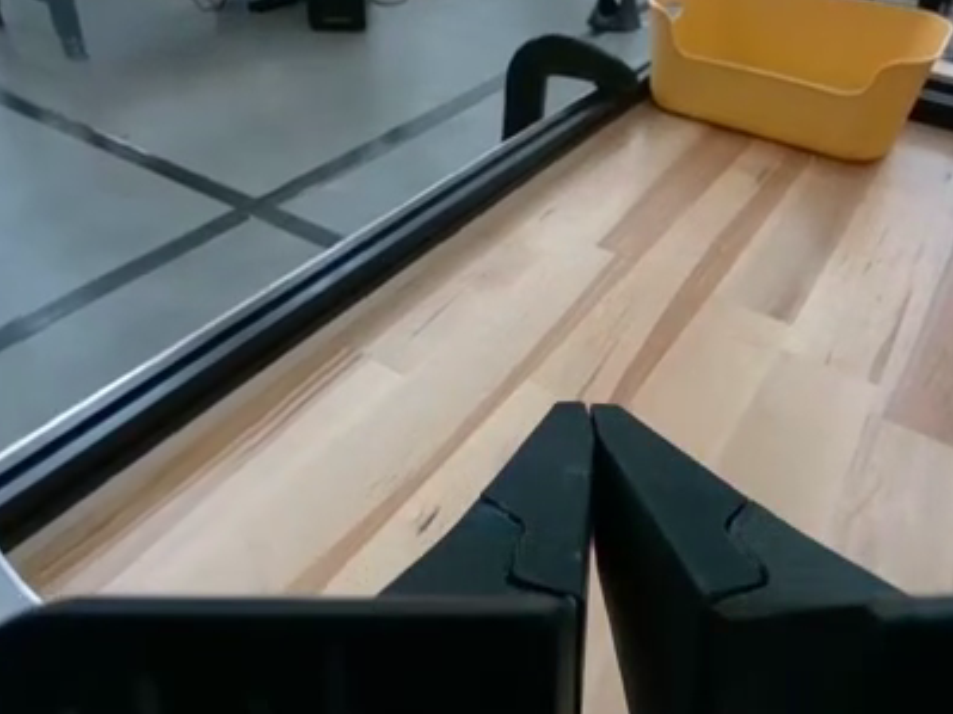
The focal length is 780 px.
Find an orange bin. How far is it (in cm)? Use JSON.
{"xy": [734, 34], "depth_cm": 66.3}
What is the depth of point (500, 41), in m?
3.47
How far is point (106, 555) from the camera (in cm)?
25.8
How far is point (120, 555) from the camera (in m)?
0.26
